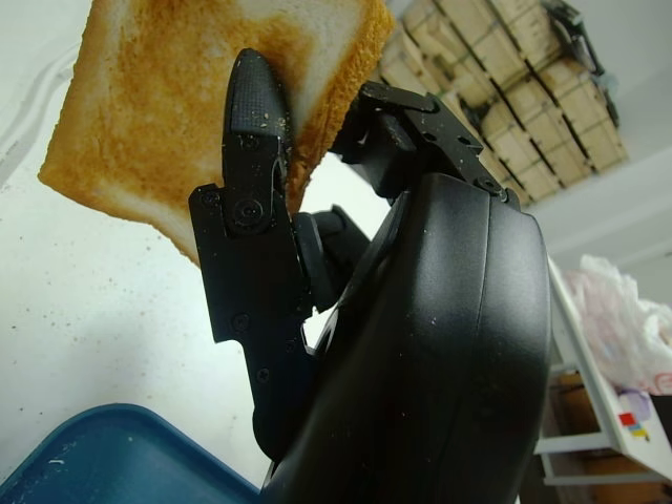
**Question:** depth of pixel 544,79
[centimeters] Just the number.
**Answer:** 233.5

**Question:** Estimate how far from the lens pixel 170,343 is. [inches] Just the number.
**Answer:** 8.1

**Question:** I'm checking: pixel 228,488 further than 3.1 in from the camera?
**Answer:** Yes

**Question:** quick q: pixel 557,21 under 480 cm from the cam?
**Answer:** Yes

